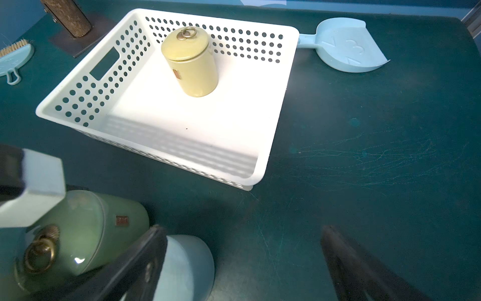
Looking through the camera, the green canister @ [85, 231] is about 16cm away.
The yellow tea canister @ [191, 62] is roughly 7cm across.
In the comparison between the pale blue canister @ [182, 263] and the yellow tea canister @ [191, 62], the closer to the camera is the pale blue canister.
